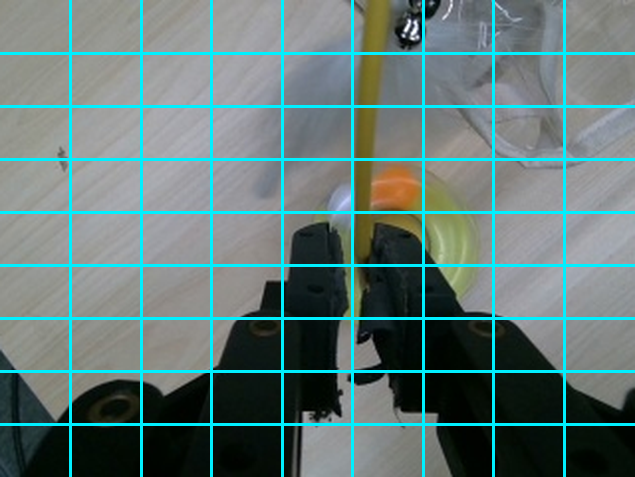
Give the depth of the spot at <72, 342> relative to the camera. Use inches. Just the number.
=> 11.0
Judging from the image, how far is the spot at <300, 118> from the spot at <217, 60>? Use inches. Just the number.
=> 2.7
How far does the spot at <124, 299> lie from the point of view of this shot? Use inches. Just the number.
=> 10.9
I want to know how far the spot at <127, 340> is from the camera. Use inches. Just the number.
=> 10.9
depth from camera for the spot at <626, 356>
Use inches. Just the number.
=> 10.3
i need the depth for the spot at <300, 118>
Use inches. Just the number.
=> 10.9
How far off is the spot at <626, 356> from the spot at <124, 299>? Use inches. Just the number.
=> 12.4
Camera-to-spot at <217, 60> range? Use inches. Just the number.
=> 11.1
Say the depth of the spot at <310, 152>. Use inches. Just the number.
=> 10.8
